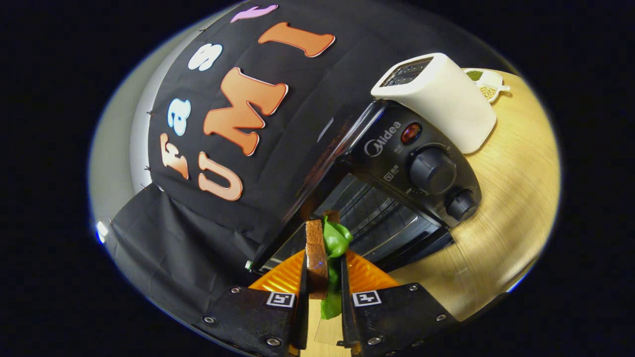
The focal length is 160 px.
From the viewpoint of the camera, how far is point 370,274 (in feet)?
0.307

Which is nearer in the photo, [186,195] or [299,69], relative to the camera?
[299,69]

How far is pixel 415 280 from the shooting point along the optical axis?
0.514 feet

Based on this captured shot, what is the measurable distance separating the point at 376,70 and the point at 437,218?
0.540m

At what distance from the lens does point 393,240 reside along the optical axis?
0.668ft

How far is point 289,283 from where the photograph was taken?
85 mm

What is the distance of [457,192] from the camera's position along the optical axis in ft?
0.358

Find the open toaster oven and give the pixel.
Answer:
(397, 198)

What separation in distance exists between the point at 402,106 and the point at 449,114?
135 millimetres

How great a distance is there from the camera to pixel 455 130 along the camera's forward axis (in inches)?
6.02

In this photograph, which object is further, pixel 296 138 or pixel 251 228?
pixel 251 228

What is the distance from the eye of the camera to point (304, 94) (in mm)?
458

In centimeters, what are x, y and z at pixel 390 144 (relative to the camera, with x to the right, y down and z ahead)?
(4.3, -3.0, 9.4)

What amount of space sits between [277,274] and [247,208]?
80.1 centimetres

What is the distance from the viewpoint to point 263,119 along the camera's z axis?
0.516 m

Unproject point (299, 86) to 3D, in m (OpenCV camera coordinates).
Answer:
(-0.076, -0.375, 0.440)

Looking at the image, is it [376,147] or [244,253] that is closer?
[376,147]
